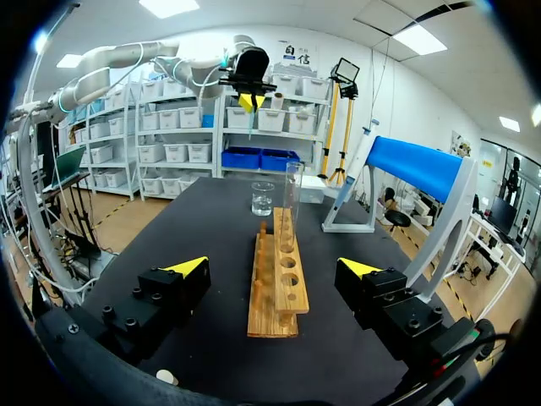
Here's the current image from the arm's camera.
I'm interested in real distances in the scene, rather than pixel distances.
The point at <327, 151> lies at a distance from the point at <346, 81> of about 81 centimeters.
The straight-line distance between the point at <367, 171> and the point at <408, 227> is 109 centimeters.
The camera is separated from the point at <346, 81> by 145 centimeters.
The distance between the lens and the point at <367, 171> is 247 centimeters.
